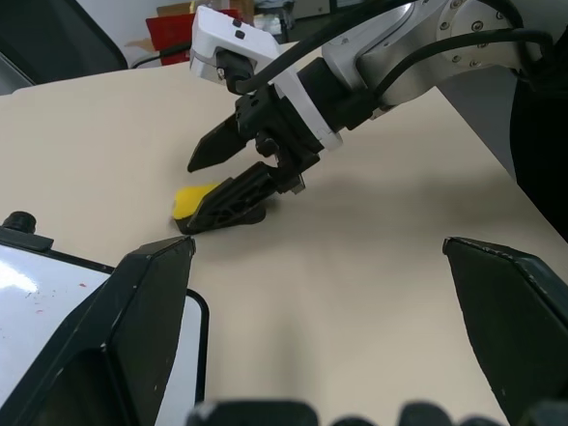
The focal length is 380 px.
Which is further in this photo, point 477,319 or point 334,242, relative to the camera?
point 334,242

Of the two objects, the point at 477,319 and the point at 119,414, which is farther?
the point at 477,319

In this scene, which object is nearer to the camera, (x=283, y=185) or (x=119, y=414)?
(x=119, y=414)

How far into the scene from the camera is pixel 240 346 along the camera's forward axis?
215mm

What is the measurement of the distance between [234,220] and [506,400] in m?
0.22

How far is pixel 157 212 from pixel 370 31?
0.665ft

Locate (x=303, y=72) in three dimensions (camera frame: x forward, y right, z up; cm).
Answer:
(23.4, 1.2, 8.6)

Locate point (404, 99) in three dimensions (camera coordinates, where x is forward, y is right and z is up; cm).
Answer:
(23.2, 7.3, 6.9)

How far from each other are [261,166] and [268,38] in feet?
0.27

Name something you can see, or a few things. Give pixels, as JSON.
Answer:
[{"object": "red box", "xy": [179, 27]}]

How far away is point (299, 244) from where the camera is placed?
264 mm

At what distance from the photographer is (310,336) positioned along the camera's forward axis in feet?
0.71

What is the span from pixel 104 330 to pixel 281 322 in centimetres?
17.2

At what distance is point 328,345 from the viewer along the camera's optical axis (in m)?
0.21

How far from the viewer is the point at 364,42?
219 mm

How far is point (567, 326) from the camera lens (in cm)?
6.0

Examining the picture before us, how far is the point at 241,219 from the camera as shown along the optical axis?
0.28m

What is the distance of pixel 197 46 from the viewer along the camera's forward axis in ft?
0.73
